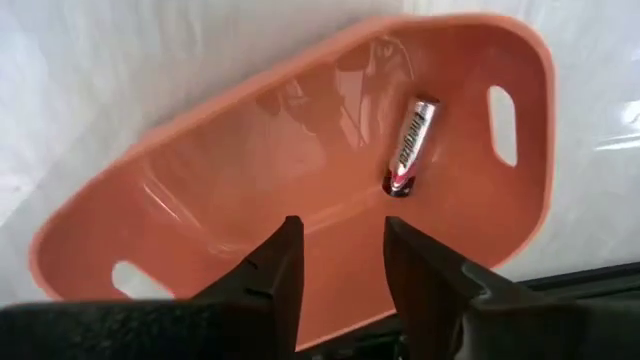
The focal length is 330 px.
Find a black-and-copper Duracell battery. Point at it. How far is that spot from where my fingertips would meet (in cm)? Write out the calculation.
Where the fingertips would meet: pixel (351, 235), depth ≈ 10.9 cm
Black-and-copper Duracell battery: pixel (398, 180), depth ≈ 17.7 cm
Ahead = object depth - fingertip depth = 17.7 - 10.9 = 6.8 cm
Right of the fingertips ≈ 3.2 cm
Down from the fingertips ≈ -1.8 cm
Straight-line distance = √(ahead² + right² + down²) = √(6.8² + 3.2² + (-1.8)²) = 7.7 cm
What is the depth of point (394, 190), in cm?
18.2
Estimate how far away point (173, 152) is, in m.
0.159
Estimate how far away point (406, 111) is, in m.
0.164
